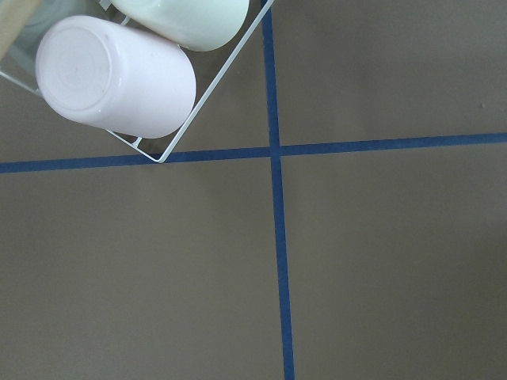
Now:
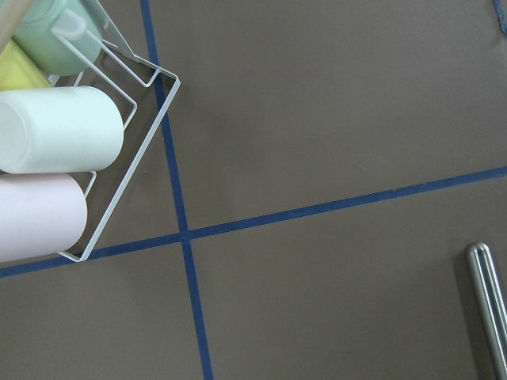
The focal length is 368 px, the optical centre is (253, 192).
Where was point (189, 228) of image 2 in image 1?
[281, 143]
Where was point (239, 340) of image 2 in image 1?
[321, 271]
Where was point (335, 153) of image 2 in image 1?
[454, 82]
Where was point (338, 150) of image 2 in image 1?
[458, 79]
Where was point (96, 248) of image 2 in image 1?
[175, 151]
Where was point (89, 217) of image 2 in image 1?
hidden
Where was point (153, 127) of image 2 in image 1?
[254, 22]
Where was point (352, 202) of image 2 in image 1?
[464, 139]
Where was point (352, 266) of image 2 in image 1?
[454, 209]
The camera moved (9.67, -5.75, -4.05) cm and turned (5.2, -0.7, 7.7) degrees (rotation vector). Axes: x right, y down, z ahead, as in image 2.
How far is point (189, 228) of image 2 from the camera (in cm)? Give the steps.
In image 1: (281, 143)
Lens distortion: small
Without the rotation = (281, 143) rotated by (-5.2, 0.7, -7.7) degrees = (281, 173)
Disparity in x = 281 - 189 = 92 px
Pixels from centre = 281 - 253 = 28 px
Depth = (focal length × move right - pixels from centre × move ahead) / disparity = (368 × 9.67 - 28 × (-4.05)) / 92 = (3558.56 - (-113.4)) / 92 = 3671.96 / 92 = 39.9 cm
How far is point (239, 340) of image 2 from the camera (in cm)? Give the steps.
In image 1: (321, 271)
Lens distortion: small
Without the rotation = (321, 271) rotated by (-5.2, 0.7, -7.7) degrees = (340, 296)
Disparity in x = 340 - 239 = 101 px
Pixels from centre = 340 - 253 = 87 px
Depth = (focal length × move right - pixels from centre × move ahead) / disparity = (368 × 9.67 - 87 × (-4.05)) / 101 = (3558.56 - (-352.35)) / 101 = 3910.91 / 101 = 38.7 cm
